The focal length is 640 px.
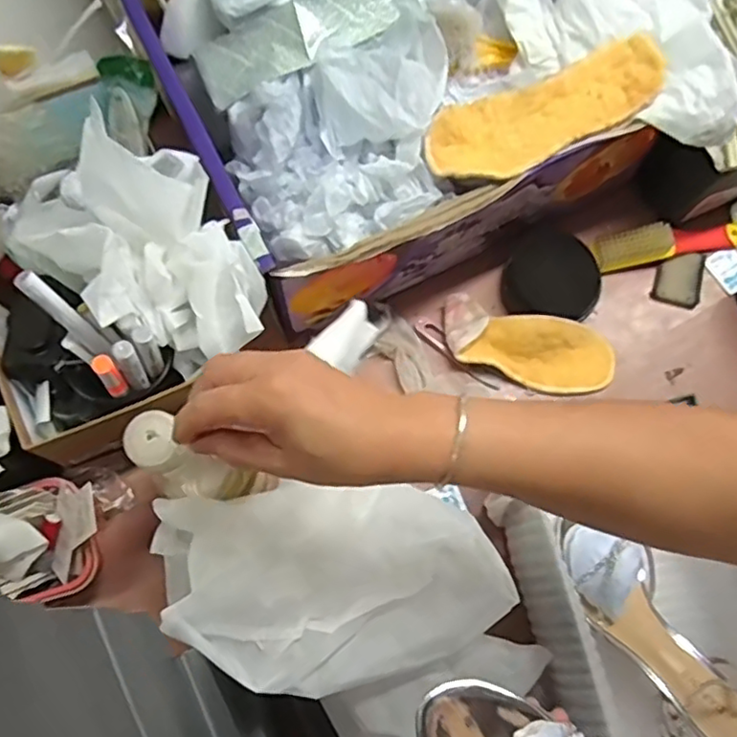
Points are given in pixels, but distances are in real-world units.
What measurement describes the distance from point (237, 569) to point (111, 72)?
445 mm

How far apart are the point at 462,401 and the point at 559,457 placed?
60 mm

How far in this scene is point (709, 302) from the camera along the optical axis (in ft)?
2.172

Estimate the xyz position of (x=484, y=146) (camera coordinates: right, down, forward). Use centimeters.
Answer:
(9.5, -17.5, 55.4)

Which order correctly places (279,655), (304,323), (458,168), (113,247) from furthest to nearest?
(304,323), (458,168), (113,247), (279,655)

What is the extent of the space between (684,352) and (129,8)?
1.927ft

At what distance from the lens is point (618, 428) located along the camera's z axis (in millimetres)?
316

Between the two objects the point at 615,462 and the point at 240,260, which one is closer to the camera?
the point at 615,462

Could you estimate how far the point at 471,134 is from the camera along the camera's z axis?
0.559m

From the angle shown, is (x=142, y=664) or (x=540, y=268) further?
(x=540, y=268)

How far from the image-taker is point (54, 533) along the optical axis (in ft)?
1.715

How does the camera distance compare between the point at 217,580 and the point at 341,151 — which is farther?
the point at 341,151

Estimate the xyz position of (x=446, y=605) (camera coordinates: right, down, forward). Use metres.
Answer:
(0.057, 0.174, 0.445)

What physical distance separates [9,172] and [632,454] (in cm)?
58.3

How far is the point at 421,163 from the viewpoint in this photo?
20.96 inches

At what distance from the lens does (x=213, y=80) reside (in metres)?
0.595

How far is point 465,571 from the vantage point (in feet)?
1.491

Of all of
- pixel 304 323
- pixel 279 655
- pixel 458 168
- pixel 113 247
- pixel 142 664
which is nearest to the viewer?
pixel 142 664

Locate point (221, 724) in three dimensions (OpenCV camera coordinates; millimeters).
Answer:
(-94, 227, 377)

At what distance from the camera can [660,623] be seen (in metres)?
0.522

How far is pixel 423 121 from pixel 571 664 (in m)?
0.432

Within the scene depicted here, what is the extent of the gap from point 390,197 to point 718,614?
0.434m

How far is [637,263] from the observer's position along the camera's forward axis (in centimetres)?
65.8
